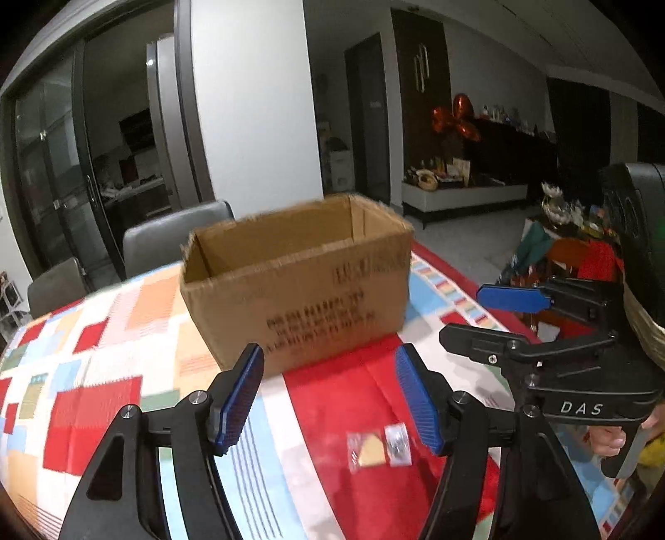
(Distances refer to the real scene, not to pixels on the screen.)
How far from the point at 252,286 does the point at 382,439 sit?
0.620 feet

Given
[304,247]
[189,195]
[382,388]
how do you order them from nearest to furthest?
[382,388] → [304,247] → [189,195]

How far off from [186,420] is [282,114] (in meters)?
1.40

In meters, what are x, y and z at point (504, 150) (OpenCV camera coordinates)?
(2.216, -1.669, 2.346)

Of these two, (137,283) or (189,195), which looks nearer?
(137,283)

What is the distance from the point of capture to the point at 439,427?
0.206 feet

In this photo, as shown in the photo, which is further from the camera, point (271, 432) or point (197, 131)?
point (197, 131)

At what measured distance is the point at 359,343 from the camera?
0.31 meters

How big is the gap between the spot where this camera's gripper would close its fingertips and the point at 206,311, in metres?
0.13

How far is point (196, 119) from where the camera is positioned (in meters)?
0.96

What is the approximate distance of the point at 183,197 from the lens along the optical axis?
131.3cm

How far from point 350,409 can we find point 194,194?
1423mm

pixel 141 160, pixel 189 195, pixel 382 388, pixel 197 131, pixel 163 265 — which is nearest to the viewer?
pixel 382 388

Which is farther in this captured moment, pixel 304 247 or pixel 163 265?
pixel 163 265

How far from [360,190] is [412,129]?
1490 millimetres

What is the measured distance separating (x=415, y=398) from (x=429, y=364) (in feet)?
0.75

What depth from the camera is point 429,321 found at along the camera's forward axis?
1.136 feet

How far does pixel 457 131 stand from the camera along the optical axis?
2032 millimetres

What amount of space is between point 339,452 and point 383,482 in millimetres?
54

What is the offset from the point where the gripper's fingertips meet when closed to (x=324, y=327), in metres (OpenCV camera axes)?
(-0.005, 0.014, 0.141)

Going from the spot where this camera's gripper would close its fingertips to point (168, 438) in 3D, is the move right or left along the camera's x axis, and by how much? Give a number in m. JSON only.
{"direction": "left", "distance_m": 0.050}

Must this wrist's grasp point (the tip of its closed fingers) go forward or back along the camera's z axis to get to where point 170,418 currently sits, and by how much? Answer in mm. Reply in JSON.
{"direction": "back", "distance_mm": 68}

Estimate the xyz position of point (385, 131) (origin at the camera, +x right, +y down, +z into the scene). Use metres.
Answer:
(0.616, -1.681, 2.433)

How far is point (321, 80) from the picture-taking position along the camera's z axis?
290.5 cm

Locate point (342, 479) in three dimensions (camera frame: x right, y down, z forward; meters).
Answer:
(0.012, 0.183, 0.186)

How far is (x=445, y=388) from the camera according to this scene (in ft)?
0.26

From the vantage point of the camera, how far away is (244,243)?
1.106ft
